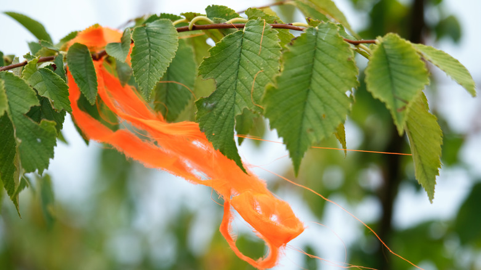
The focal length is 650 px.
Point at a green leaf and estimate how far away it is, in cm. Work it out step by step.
Position in the image: (236, 82)
Edge pixels: (213, 143), (261, 20)
Apparent size = √((261 − 213)² + (143 − 20)²) = 132 px
Physical size ≈ 6.7 cm
Depth = focal length × physical size / apparent size = 650 × 6.7 / 132 = 33.0 cm
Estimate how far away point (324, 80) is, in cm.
30.2
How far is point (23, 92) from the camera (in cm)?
32.1
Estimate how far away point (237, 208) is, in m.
0.367
